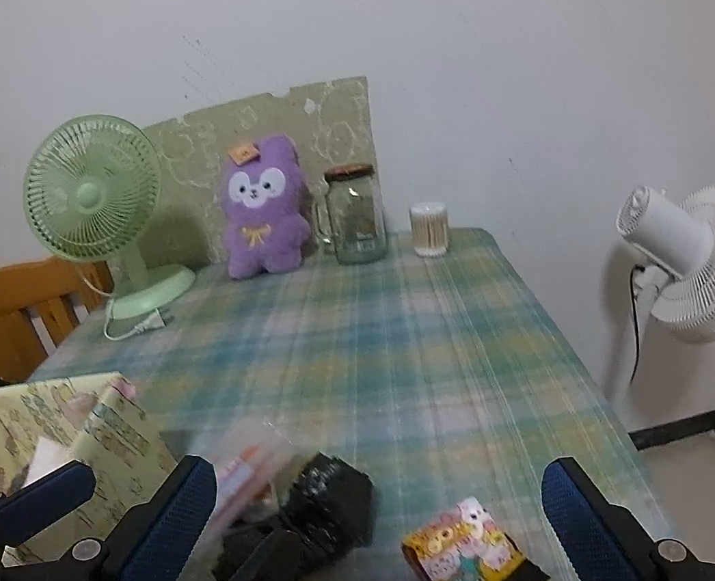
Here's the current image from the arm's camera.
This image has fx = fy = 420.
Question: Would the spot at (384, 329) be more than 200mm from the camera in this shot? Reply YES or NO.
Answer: YES.

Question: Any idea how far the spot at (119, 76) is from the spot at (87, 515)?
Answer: 730mm.

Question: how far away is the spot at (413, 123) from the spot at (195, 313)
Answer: 452mm.

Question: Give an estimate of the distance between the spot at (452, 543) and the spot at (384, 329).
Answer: 275mm.

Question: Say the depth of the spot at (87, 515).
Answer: 181mm.

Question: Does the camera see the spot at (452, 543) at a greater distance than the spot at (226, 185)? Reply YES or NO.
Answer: NO.

